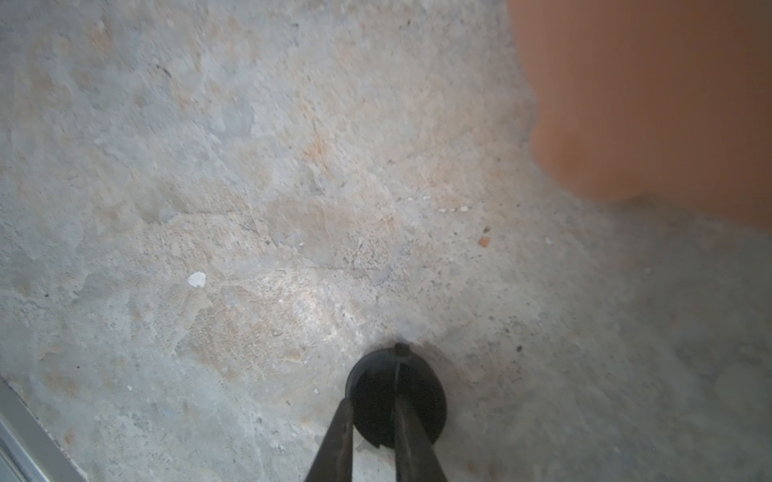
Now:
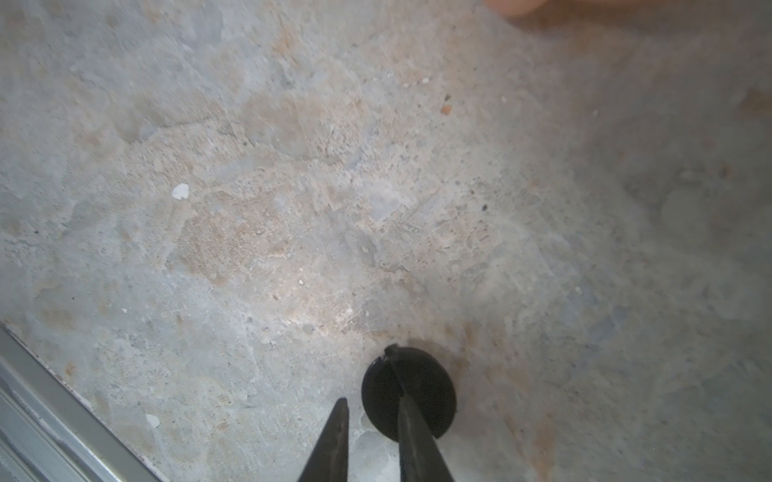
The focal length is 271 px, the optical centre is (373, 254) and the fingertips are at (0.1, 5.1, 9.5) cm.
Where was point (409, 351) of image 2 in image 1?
out of view
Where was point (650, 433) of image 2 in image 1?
out of view
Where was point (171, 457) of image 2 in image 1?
out of view
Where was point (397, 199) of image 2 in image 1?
[425, 324]
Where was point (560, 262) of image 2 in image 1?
[599, 418]
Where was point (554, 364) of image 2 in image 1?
out of view
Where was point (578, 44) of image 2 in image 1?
[633, 198]
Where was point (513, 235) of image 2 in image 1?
[548, 381]
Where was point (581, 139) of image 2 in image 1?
[630, 295]
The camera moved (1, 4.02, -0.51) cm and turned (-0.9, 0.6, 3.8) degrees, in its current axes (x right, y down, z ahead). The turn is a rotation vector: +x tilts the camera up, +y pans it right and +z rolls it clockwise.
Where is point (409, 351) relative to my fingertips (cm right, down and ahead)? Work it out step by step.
Match in image 1: out of view, so can't triangulate
Depth by eye ≈ 10.5 cm
Right of the camera ≈ 1.4 cm
Down from the camera ≈ 3.5 cm
Offset = (right, down, depth) - fingertips = (1.4, 3.5, 10.5) - (0.1, 5.1, 9.5) = (1.3, -1.6, 1.0) cm
Is that point where the fingertips would close? no
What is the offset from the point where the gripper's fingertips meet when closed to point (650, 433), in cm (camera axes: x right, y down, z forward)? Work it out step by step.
Match in image 1: out of view, so can't triangulate
Depth by eye ≈ 9.2 cm
Right of the camera ≈ 9.5 cm
Down from the camera ≈ 5.6 cm
Offset = (right, down, depth) - fingertips = (9.5, 5.6, 9.2) - (0.1, 5.1, 9.5) = (9.4, 0.5, -0.3) cm
Is that point where the fingertips would close? no
